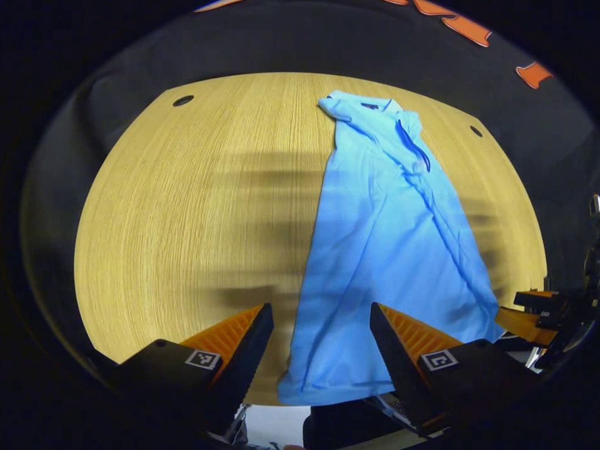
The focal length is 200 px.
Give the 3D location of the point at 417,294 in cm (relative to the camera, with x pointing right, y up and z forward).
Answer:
(14.1, -9.7, 19.9)

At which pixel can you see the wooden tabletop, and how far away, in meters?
[185, 206], 0.239 meters

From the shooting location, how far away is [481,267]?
20.5cm

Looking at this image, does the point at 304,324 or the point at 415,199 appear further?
the point at 415,199

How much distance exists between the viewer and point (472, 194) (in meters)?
0.277

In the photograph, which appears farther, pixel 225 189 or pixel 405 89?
pixel 405 89

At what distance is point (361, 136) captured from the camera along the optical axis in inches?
11.65

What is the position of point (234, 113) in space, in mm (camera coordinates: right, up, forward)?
(-139, 254, 331)

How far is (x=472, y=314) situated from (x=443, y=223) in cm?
16.8

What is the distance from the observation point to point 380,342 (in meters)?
0.108

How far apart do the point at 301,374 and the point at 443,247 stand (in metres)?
0.260

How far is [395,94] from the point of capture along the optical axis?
41.3 cm

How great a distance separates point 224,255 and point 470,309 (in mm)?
346

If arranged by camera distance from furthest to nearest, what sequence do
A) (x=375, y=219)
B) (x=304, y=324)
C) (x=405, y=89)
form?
(x=405, y=89) → (x=375, y=219) → (x=304, y=324)

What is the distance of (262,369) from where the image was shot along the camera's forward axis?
6.46 inches

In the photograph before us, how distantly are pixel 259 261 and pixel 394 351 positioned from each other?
168mm

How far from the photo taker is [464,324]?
176 mm

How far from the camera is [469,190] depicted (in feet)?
0.918
